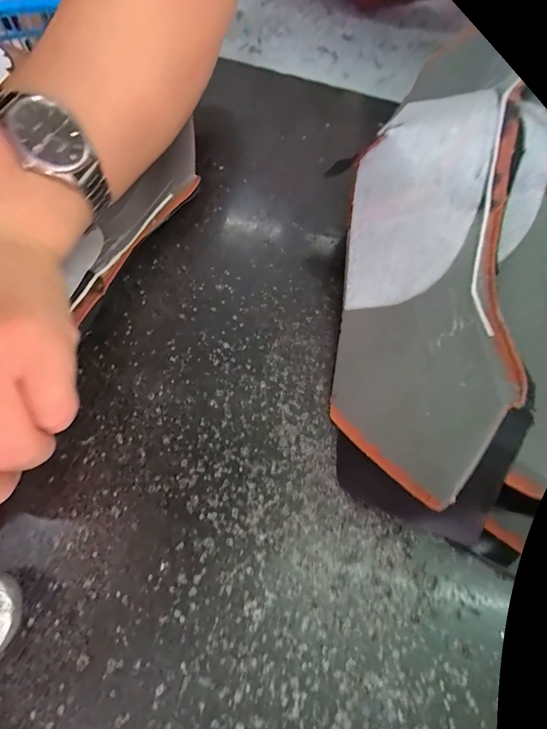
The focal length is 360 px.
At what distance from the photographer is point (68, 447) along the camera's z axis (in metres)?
0.16

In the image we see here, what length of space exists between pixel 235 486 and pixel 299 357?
0.238ft

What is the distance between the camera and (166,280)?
8.09 inches

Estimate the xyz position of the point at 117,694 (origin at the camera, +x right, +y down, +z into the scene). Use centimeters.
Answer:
(-5.7, 12.0, 13.0)

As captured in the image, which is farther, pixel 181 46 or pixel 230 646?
pixel 181 46

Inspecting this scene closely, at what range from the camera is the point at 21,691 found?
128 mm

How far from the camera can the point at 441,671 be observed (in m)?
0.14

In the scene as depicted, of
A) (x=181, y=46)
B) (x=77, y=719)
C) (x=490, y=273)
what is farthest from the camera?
(x=181, y=46)

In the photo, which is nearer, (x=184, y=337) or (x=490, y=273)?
(x=490, y=273)

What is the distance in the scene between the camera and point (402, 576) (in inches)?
5.97

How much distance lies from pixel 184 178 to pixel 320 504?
19.8 centimetres

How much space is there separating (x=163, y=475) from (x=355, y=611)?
0.323 feet

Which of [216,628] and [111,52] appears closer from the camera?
[216,628]

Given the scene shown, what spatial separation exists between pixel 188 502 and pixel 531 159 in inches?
8.68

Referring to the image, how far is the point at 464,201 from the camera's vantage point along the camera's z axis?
16.3 centimetres

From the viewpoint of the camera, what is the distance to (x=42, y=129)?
0.452ft

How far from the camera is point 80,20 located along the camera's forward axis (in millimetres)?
184

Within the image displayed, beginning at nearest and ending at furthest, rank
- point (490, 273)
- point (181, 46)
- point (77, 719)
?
point (77, 719), point (490, 273), point (181, 46)

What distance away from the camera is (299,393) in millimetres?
182

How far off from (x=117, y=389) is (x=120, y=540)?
0.224ft

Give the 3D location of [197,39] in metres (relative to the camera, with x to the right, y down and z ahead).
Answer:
(-0.040, -0.170, 0.187)

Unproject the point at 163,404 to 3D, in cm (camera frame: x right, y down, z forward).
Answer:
(-5.4, 2.0, 17.5)

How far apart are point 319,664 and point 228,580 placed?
4.6 cm
